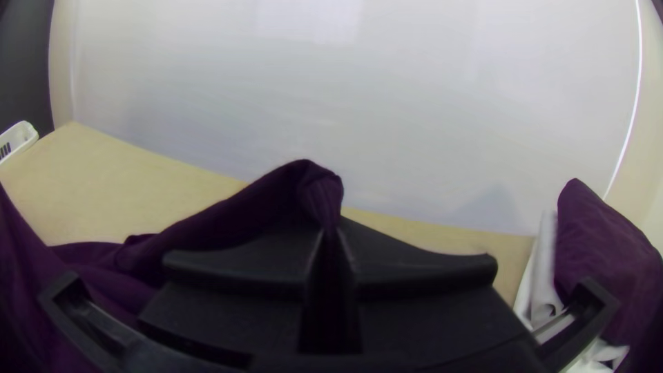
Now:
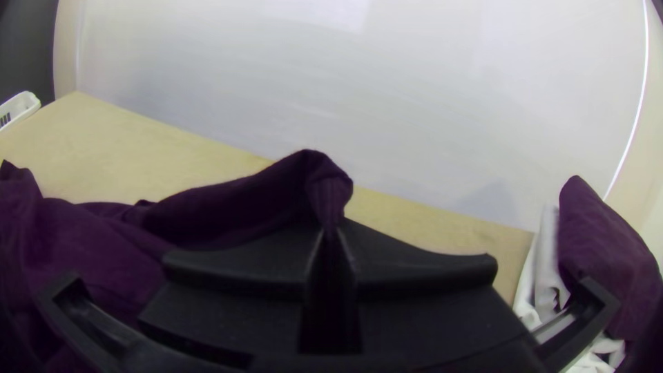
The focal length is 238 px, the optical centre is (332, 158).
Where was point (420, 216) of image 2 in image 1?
[414, 234]
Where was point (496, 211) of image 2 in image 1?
[496, 216]
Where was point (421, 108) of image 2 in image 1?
[411, 122]
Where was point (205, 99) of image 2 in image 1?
[197, 125]
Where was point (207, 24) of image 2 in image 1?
[193, 50]
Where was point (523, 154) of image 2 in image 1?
[521, 157]
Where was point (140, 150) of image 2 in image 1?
[135, 183]
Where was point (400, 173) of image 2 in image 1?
[394, 188]
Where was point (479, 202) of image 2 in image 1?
[478, 209]
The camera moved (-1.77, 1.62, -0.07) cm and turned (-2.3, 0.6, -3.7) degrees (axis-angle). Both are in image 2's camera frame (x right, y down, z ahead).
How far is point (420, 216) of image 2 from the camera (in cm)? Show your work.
Match in image 1: (414, 234)
Lens distortion: too large to triangulate
Estimated depth: about 27.5 cm
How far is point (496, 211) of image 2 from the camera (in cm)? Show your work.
Match in image 1: (496, 216)
Lens distortion: too large to triangulate
Estimated depth: about 41.6 cm
